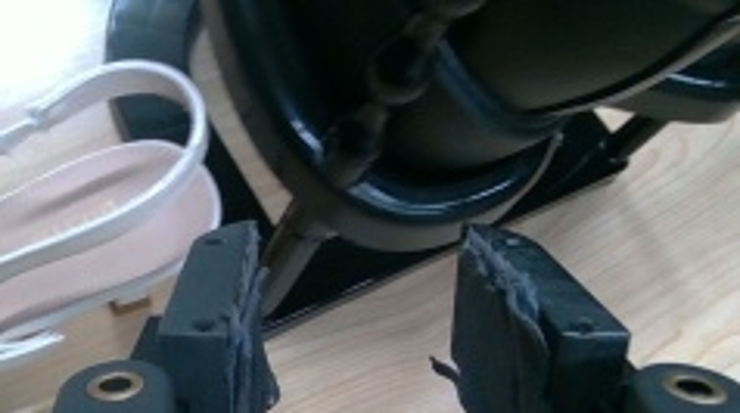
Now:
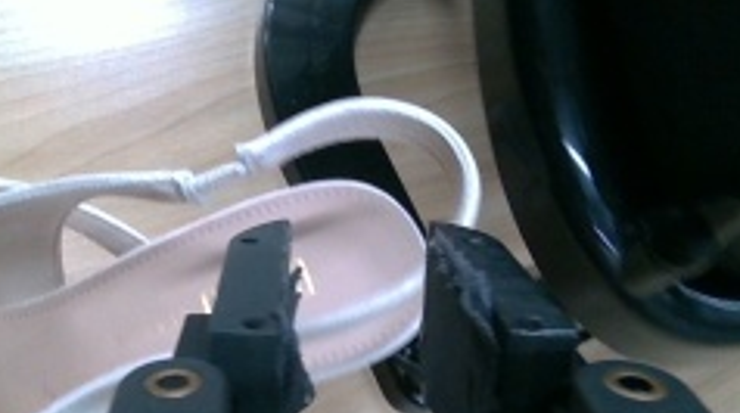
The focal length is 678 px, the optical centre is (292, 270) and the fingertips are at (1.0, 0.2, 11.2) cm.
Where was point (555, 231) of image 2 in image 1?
[276, 144]
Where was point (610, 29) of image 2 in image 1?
out of view
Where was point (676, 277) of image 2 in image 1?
[364, 168]
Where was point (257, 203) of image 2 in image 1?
[77, 162]
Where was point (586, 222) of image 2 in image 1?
[293, 131]
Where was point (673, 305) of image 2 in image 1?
[381, 195]
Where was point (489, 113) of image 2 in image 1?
[220, 65]
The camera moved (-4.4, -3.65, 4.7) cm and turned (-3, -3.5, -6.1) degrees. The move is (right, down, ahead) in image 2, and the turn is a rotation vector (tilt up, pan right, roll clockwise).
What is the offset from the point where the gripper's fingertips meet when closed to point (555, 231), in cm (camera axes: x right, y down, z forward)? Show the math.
Match in image 1: (276, 144)
Lens distortion: small
Corrected for the turn = (276, 144) rotated by (3, 3.5, 6.1) degrees = (333, 108)
Shift in x = 333 - 555 = -222 px
Pixels from centre = 333 - 292 = 41 px
Depth = (focal length · move right - pixels from centre · move ahead) / shift = (678 · (-4.4) - 41 · 4.7) / (-222) = (-2983.2 - 192.7) / (-222) = -3175.9 / (-222) = 14.3 cm
Right of the camera = (x - centre x) · depth / focal length = (555 - 292) · 14.3 / 678 = 5.5 cm
Down from the camera = (y - centre y) · depth / focal length = (231 - 270) · 14.3 / 678 = -0.8 cm
From the fingertips = (right, down, depth) - fingertips = (5.5, -0.8, 14.3) - (1.0, 0.2, 11.2) = (4.5, -1.0, 3.1) cm
Would closing now pinch that exact spot? no
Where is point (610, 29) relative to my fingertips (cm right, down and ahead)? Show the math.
Match in image 1: out of view, so can't triangulate
Depth ≈ 13.6 cm
Right of the camera = (x - centre x) · depth / focal length = (610 - 292) · 13.6 / 678 = 6.4 cm
Down from the camera = (y - centre y) · depth / focal length = (29 - 270) · 13.6 / 678 = -4.8 cm
From the fingertips = (right, down, depth) - fingertips = (6.4, -4.8, 13.6) - (1.0, 0.2, 11.2) = (5.4, -5.0, 2.4) cm
Would closing now pinch that exact spot? no
